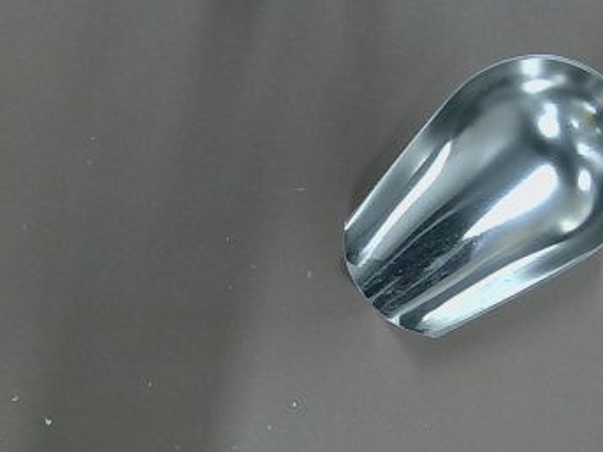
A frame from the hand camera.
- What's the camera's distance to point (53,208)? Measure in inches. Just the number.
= 16.0
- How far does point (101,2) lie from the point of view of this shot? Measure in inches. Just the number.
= 16.4
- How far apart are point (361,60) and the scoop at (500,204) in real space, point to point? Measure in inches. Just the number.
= 4.0
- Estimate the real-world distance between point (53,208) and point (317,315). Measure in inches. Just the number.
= 5.5
